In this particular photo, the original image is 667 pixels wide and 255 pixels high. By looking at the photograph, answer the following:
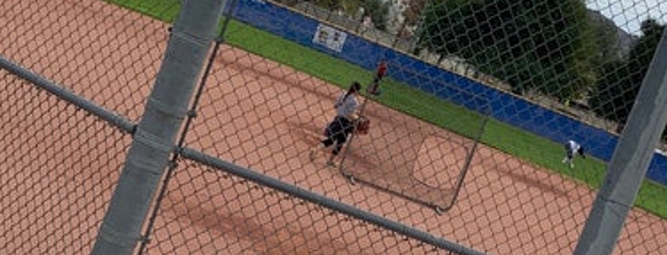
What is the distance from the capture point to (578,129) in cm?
2511

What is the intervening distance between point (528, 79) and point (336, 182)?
5.02 m

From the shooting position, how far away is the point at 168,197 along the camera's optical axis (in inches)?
457

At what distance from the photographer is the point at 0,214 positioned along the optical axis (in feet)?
30.9

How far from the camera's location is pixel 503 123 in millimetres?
28066

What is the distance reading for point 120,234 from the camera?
4.49 metres

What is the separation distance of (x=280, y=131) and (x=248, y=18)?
32.8 feet

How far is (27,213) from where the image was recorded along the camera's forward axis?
9566 mm

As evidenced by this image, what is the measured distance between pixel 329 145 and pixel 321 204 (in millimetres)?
13221

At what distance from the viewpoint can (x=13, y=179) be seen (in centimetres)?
1048

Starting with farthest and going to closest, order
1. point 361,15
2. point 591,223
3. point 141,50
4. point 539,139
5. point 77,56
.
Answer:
1. point 539,139
2. point 141,50
3. point 77,56
4. point 361,15
5. point 591,223

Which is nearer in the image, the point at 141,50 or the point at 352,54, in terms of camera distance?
the point at 141,50

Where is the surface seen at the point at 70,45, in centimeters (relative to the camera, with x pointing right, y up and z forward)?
(-414, 129, 1942)

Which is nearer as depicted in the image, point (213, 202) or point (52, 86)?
point (52, 86)

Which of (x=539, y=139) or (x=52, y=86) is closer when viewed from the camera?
(x=52, y=86)

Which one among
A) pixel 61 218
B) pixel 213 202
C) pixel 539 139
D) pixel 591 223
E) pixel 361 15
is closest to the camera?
pixel 591 223

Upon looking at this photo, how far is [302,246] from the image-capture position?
11582 mm

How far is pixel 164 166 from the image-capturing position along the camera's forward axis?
443cm

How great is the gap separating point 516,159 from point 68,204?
18.5 meters

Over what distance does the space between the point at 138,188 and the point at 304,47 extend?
1157 inches

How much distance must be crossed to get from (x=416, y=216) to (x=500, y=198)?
4.26 m

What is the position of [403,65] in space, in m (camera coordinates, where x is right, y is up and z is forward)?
(1.16, 1.03, 19.98)

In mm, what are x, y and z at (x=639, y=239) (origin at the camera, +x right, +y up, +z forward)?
(5424, -1996, 21204)
